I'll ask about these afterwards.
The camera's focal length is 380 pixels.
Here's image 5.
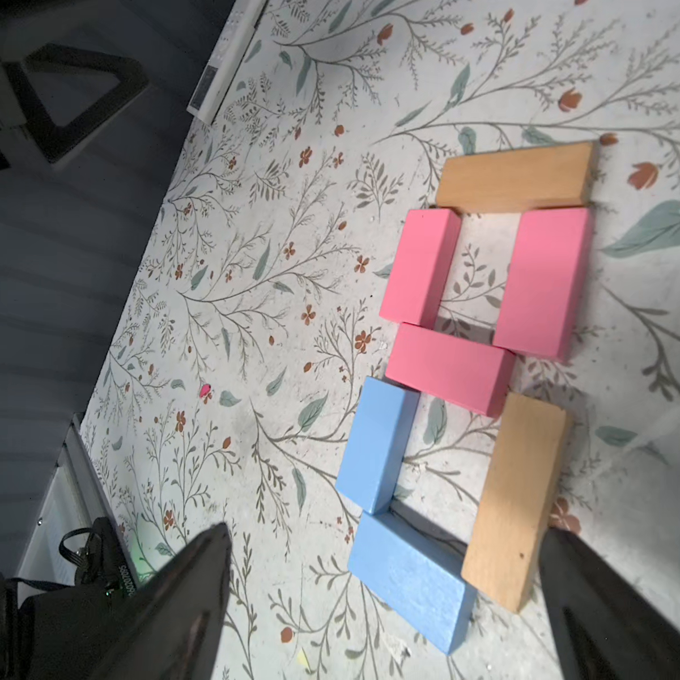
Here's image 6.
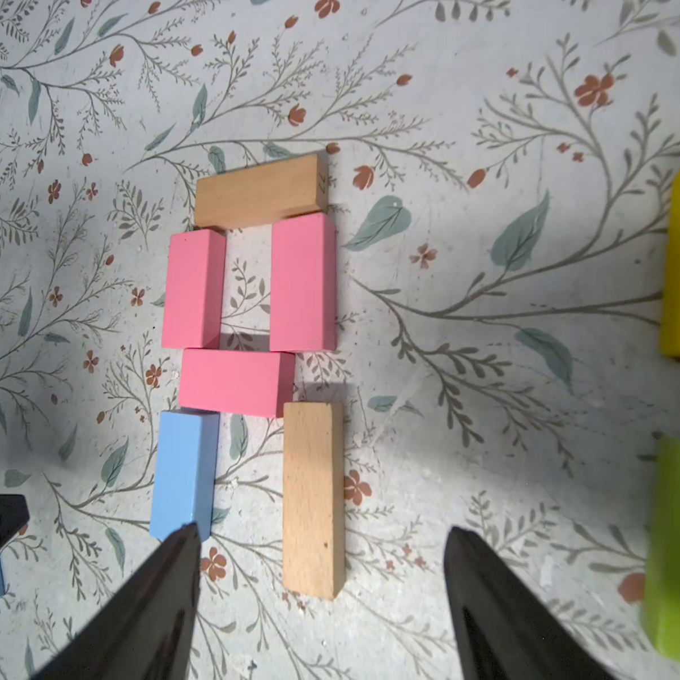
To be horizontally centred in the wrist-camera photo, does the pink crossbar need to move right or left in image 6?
Right
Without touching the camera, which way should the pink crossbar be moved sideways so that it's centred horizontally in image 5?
Left
